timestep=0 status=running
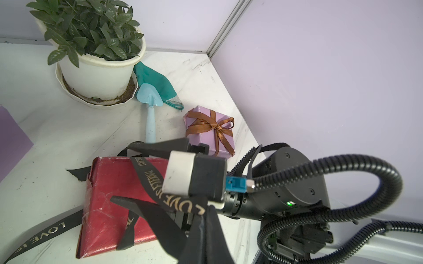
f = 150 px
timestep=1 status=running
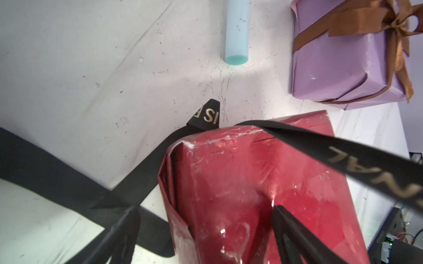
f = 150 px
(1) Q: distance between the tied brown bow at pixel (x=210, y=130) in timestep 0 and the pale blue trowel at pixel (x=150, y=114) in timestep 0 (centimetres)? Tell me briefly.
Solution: That's roughly 17.0 cm.
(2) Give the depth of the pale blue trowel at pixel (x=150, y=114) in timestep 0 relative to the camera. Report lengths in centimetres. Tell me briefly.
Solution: Somewhere near 40.0 cm.
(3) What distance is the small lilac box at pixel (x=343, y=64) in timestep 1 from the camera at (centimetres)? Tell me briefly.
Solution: About 16.1 cm.
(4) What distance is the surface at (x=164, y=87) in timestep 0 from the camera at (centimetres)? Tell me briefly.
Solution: Its depth is about 47.6 cm.
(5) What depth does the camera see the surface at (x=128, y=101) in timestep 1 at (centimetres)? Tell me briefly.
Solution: 13.3 cm.
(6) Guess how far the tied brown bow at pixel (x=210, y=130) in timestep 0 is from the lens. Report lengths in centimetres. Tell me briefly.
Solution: Estimated at 42.8 cm.
